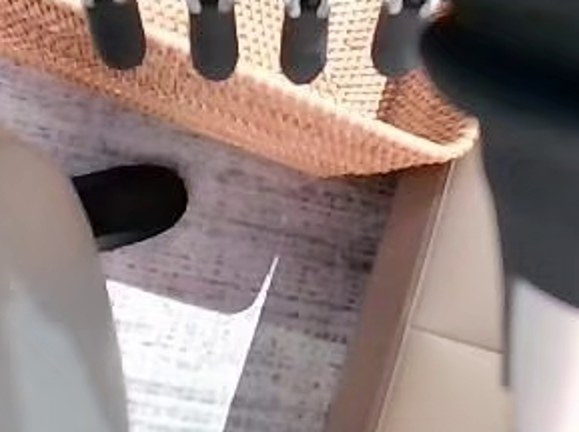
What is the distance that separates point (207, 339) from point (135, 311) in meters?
0.073

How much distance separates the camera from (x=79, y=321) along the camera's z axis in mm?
145

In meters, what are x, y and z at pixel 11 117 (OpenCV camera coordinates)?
(-0.248, -0.088, 0.557)

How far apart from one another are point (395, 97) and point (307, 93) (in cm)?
12.7

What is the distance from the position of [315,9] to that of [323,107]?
0.736ft

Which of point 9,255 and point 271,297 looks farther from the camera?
point 271,297

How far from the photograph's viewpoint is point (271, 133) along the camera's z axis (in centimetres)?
47.0

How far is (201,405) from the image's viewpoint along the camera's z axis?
22.94 inches

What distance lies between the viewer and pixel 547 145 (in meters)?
0.062

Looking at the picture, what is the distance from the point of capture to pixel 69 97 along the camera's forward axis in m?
0.567

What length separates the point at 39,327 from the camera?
0.128m

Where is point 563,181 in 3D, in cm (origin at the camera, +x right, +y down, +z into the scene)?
(2.8, -0.3, 6.3)

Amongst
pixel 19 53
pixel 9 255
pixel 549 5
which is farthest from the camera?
pixel 19 53

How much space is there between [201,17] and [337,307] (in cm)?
48.0

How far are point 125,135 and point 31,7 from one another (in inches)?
8.22

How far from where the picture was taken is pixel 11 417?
0.113 m

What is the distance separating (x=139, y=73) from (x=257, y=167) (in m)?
0.185

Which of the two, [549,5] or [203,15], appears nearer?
[549,5]

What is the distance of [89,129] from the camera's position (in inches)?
22.48

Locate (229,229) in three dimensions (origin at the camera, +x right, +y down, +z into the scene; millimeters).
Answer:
(-58, 13, 597)

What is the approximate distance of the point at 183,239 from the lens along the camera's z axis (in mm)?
586

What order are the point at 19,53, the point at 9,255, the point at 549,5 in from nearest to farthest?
the point at 549,5 → the point at 9,255 → the point at 19,53
